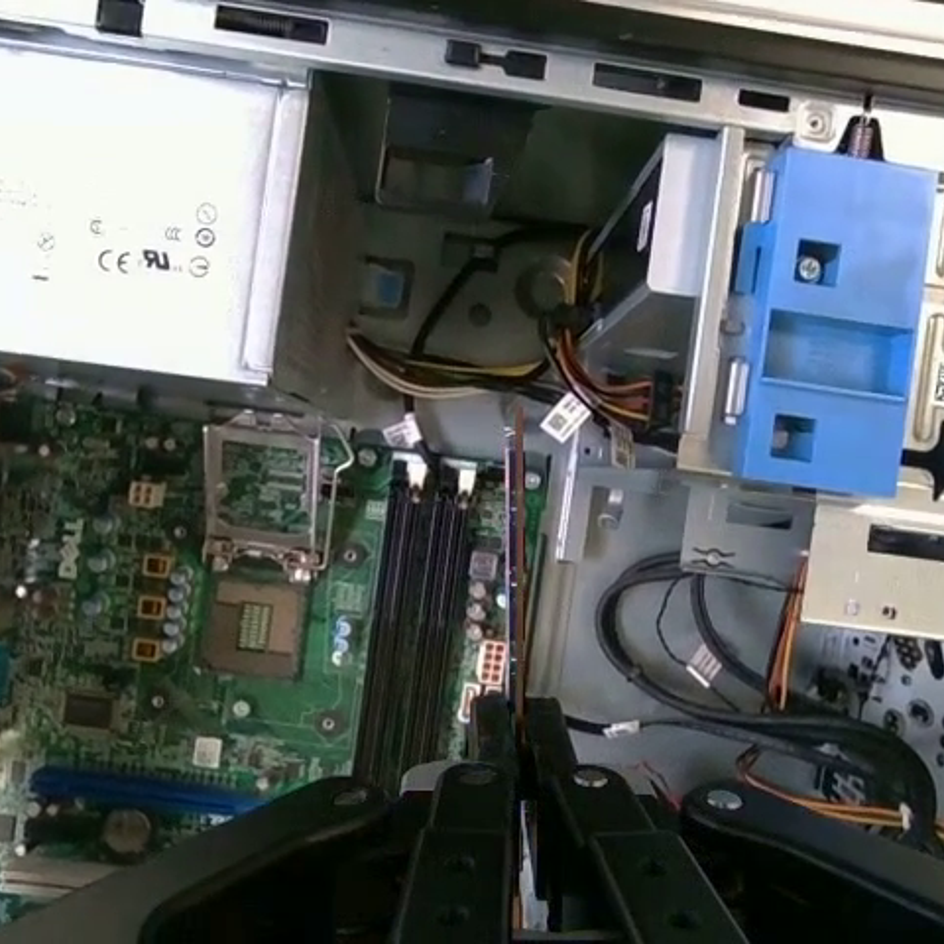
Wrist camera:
<question>What distance is the blue bracket seen at (x=830, y=270) from the camera at?</question>
<answer>192 mm</answer>
<question>What distance is the motherboard seen at (x=211, y=610) from the camera at?</question>
<answer>339 mm</answer>
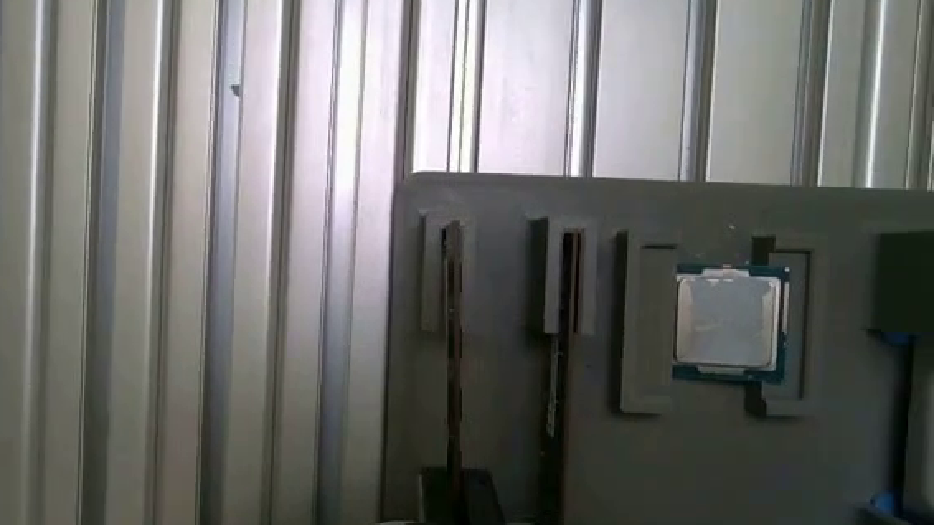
<question>What distance is the square processor chip seen at (x=730, y=335) from the camera at?</question>
<answer>205 mm</answer>
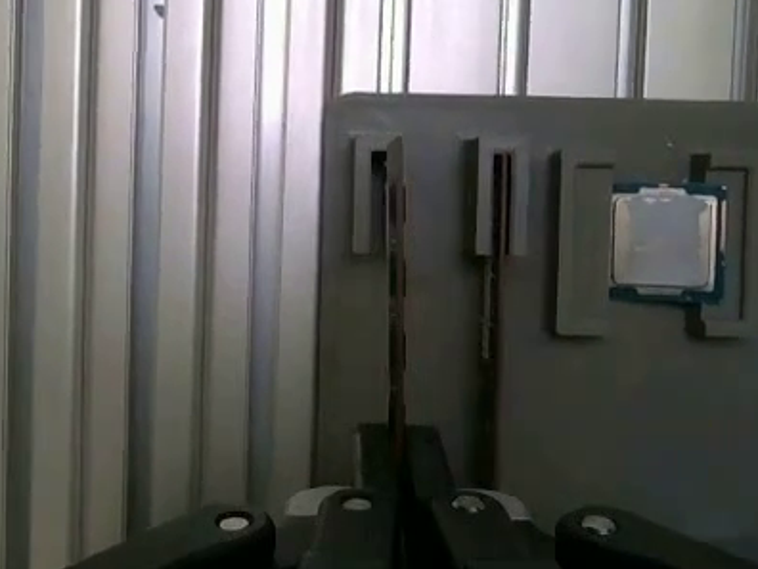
<question>What distance is the processor chip seen at (x=667, y=225) from the camera at?</question>
<answer>234 mm</answer>
